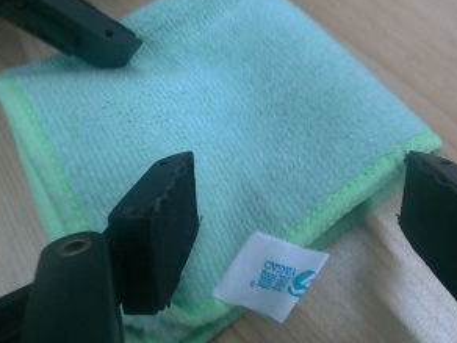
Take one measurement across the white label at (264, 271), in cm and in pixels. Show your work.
True size ≈ 2.3 cm
Edges: (238, 254), (299, 295)
Size in pixels = √((299 − 238)² + (295 − 254)²) = 73 px
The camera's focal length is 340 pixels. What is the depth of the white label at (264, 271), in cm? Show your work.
Depth = focal length × true size / size in pixels = 340 × 2.3 / 73 = 10.7 cm
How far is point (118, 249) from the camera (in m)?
0.07
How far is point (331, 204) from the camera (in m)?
0.11
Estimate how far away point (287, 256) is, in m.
0.11
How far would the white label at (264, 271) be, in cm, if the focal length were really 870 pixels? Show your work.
Depth = focal length × true size / size in pixels = 870 × 2.3 / 73 = 27.4 cm
